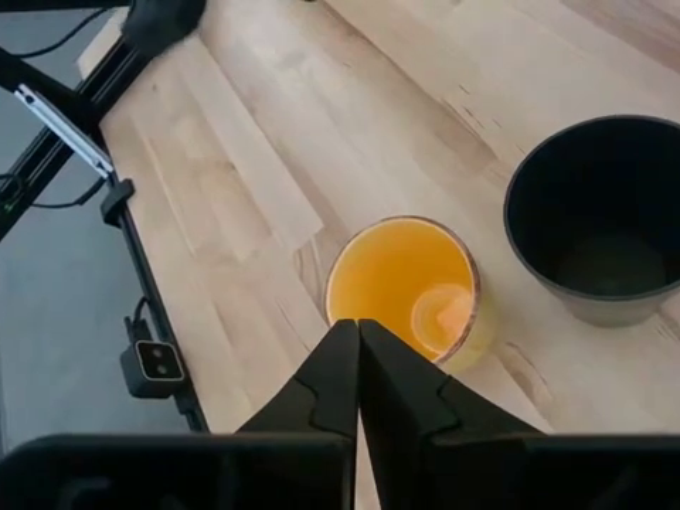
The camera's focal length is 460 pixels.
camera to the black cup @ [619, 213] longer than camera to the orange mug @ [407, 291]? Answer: No
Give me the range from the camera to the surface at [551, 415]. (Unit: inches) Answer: 11.1 in or so.
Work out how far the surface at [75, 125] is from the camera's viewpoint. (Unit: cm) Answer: Looks like 64.2 cm.
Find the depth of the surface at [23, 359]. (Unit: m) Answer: About 2.090 m from the camera.
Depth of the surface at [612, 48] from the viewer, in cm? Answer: About 33.2 cm.
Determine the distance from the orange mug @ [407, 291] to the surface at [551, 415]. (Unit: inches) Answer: The distance is about 4.6 in.
